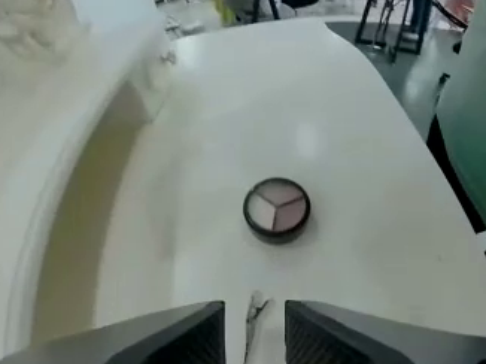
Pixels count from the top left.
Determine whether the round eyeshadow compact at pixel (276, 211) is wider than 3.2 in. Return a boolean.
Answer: False
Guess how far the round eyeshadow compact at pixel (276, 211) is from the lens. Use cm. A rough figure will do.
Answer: ~16 cm.
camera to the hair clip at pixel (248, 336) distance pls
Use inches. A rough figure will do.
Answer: ~5 in.
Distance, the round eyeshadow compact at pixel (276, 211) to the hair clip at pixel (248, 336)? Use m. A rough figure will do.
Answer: ~0.09 m.
